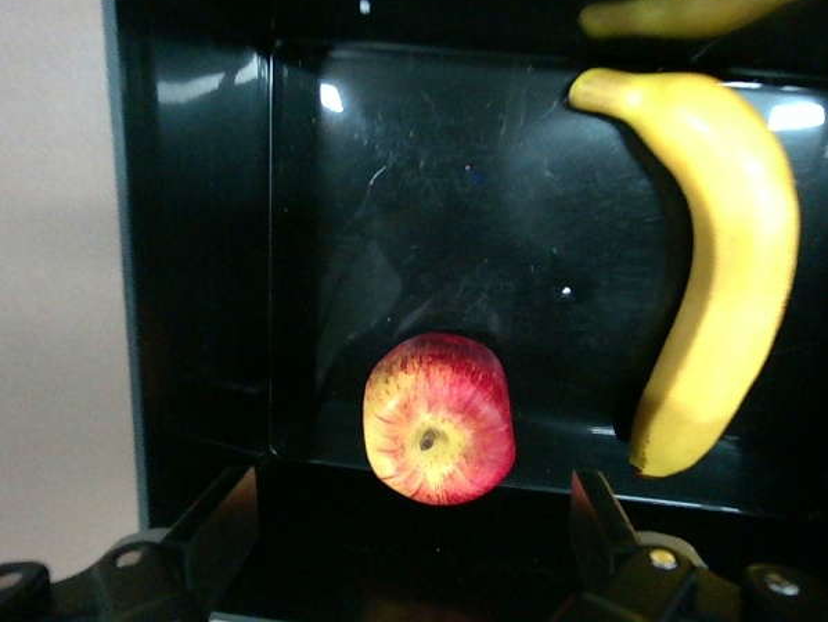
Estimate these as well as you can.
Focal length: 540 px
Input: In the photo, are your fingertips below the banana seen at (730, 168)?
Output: Yes.
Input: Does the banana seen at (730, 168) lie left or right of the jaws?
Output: Right for the banana seen at (730, 168).
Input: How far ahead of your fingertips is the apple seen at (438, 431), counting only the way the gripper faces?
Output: 5.2 cm or so.
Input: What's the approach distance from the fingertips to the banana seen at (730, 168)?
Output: 5.6 cm in the pointing direction.
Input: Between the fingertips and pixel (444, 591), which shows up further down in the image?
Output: In the image, pixel (444, 591) appears further down.
